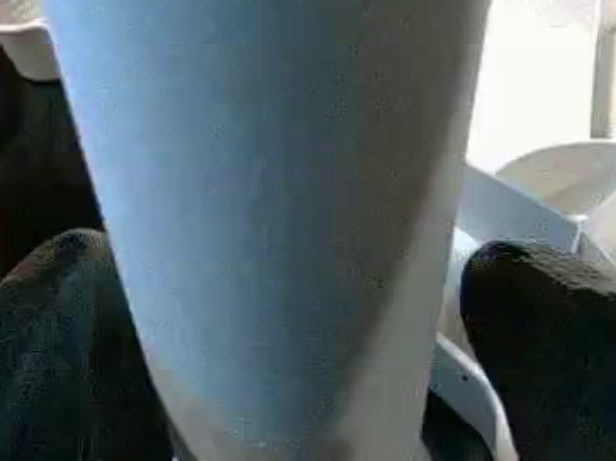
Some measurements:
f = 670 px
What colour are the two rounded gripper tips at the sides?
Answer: Black or very dark
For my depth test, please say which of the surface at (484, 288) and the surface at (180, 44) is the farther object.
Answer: surface at (484, 288)
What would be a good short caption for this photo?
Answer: Close-up of a tapered object between dark grippers
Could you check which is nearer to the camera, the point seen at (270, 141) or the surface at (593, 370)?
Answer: point seen at (270, 141)
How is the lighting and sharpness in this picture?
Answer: The picture is soft and grainy, with a blown-out bright area at the upper right and deep shadows elsewhere.
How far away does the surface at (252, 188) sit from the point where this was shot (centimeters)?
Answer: 5.8
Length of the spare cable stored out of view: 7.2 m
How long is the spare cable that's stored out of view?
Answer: 7.2 m
